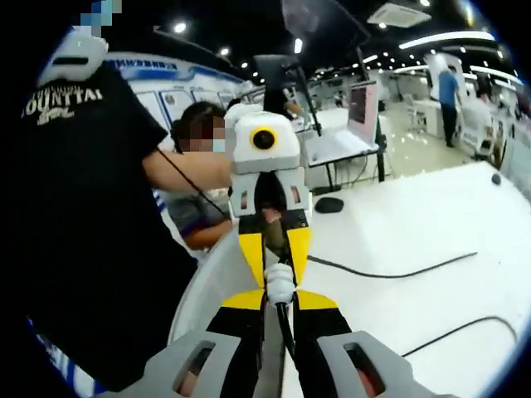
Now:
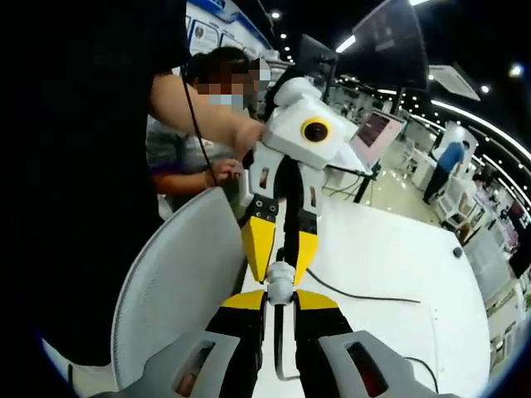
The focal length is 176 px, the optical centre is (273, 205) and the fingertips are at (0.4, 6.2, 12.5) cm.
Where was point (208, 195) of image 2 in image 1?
[229, 234]
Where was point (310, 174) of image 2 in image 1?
[287, 176]
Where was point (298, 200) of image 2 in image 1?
[281, 204]
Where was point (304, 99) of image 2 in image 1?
[240, 119]
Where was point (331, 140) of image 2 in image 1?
[281, 139]
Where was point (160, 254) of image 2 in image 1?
[201, 294]
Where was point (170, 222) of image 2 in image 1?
[203, 266]
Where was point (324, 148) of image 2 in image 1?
[282, 148]
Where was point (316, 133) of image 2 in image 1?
[264, 140]
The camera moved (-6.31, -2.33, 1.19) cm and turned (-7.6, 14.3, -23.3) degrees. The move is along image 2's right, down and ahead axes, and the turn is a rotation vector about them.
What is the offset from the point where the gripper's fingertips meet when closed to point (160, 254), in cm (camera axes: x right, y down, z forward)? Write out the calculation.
In image 1: (201, 294)
Lens distortion: significant, but it mostly cancels in the depth
With the camera's turn undone = (201, 294) rotated by (7.6, -14.3, 23.3) degrees = (119, 231)
Parallax in x = 119 - 160 = -41 px
Pixels from centre = 119 - 273 = -154 px
Depth = (focal length × move right - pixels from centre × move ahead) / parallax = (176 × (-6.31) - (-154) × 1.19) / (-41) = (-1110.56 - (-183.26)) / (-41) = -927.3 / (-41) = 22.6 cm
Right of the camera ≈ -17.6 cm
Down from the camera ≈ 7.6 cm
Offset = (right, down, depth) - fingertips = (-17.6, 7.6, 22.6) - (0.4, 6.2, 12.5) = (-18.0, 1.4, 10.1) cm
Between the fingers? no
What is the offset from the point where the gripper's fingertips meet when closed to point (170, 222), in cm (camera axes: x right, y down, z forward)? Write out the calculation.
In image 1: (203, 266)
Lens distortion: significant, but it mostly cancels in the depth
With the camera's turn undone = (203, 266) rotated by (7.6, -14.3, 23.3) degrees = (132, 203)
Parallax in x = 132 - 170 = -38 px
Pixels from centre = 132 - 273 = -141 px
Depth = (focal length × move right - pixels from centre × move ahead) / parallax = (176 × (-6.31) - (-141) × 1.19) / (-38) = (-1110.56 - (-167.79)) / (-38) = -942.77 / (-38) = 24.8 cm
Right of the camera ≈ -16.5 cm
Down from the camera ≈ 2.7 cm
Offset = (right, down, depth) - fingertips = (-16.5, 2.7, 24.8) - (0.4, 6.2, 12.5) = (-16.9, -3.5, 12.3) cm
Between the fingers? no
